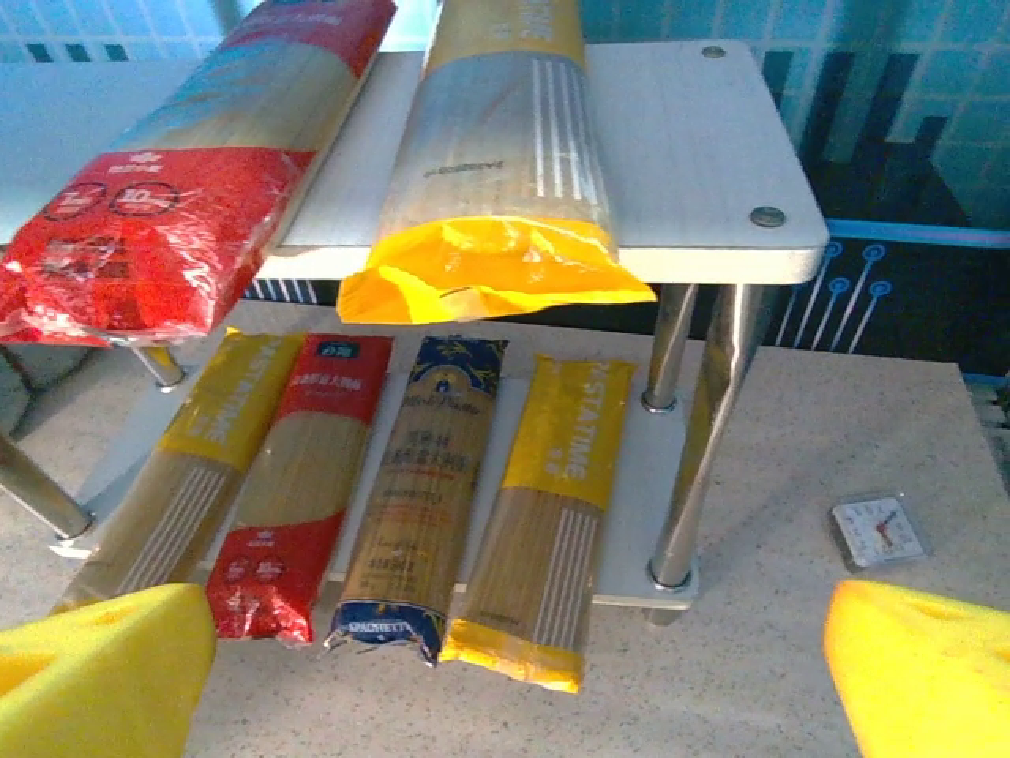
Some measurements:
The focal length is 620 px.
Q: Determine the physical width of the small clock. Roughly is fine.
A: 61 millimetres
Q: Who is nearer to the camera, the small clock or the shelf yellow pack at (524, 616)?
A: the shelf yellow pack
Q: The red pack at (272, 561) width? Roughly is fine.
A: 82 millimetres
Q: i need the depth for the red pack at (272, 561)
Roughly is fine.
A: 416 millimetres
